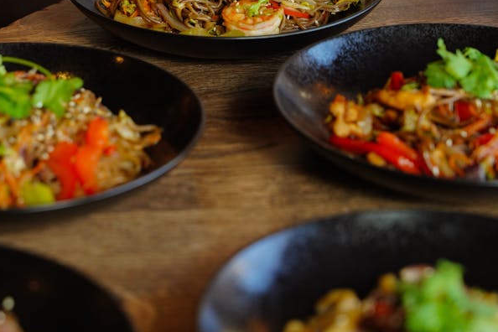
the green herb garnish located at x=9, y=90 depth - 0.962 m
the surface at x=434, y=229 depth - 0.855 m
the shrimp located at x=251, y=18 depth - 1.113 m
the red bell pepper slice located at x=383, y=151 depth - 0.959 m
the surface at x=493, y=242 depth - 0.847 m
